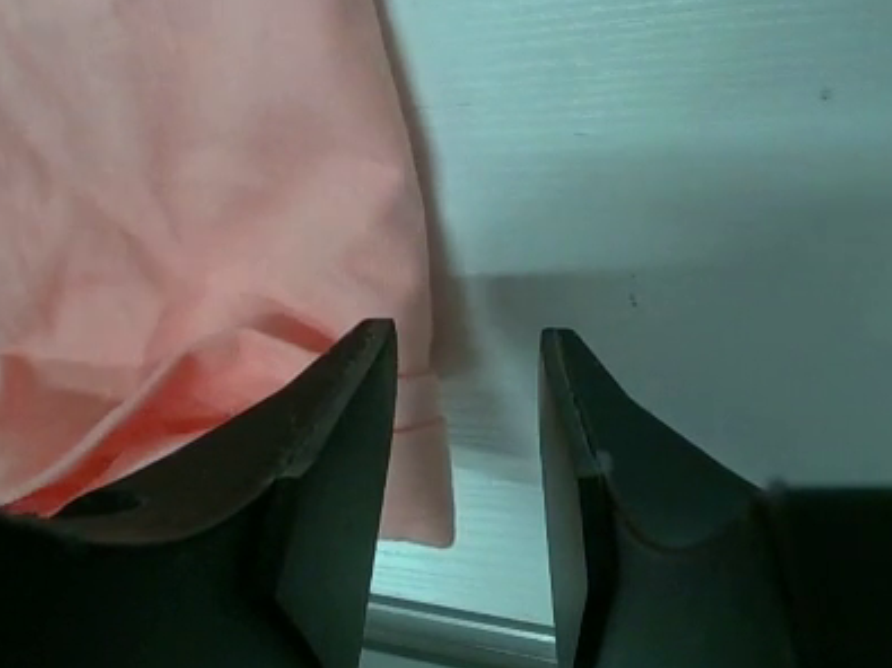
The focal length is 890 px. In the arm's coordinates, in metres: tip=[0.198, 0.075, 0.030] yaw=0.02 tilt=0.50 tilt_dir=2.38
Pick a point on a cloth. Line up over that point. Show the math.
Cloth: pixel (98, 172)
Spot straight below the gripper: (512, 279)
Gap right in the image ≈ -0.094 m
Gap up in the image ≈ 0.007 m
Image right, in the arm's axes = (cos(yaw), sin(yaw)) = (cos(0.02), sin(0.02)) = (1.000, 0.020)
Image up, in the arm's axes = (-sin(yaw), cos(yaw)) = (-0.020, 1.000)
Move = gap right × image right + gap up × image up = -0.094 × (1.000, 0.020) + 0.007 × (-0.020, 1.000) = (-0.094, 0.005) m
Target = tip + move = (0.198, 0.075) + (-0.094, 0.005) = (0.104, 0.080) m
Length of the move = √((-0.094)² + 0.005²) = 0.094 m
Lined up before the move (within 0.02 m)? 0.094 ≥ 0.02, so no
